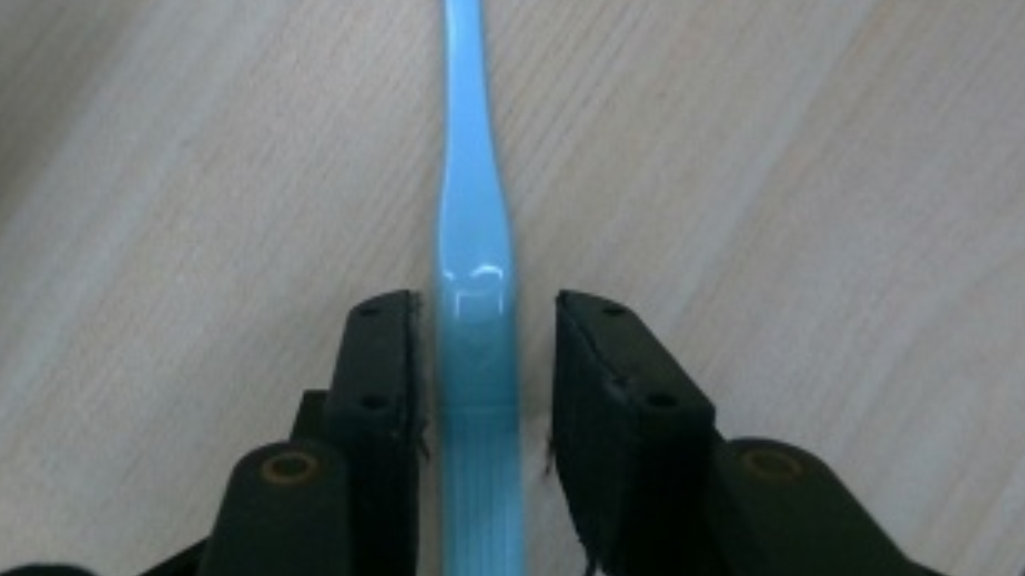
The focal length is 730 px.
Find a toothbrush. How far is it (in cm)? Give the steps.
Pixel: (480, 474)
Opposite edges: (437, 300), (513, 298)
Size in the image = √((513 - 437)² + (300 - 298)²) = 76 px
Physical size ≈ 1.2 cm
Depth = focal length · physical size / size in the image = 730 · 1.2 / 76 = 11.5 cm
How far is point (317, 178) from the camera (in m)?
0.114
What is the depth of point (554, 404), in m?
0.104
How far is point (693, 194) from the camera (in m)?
0.115
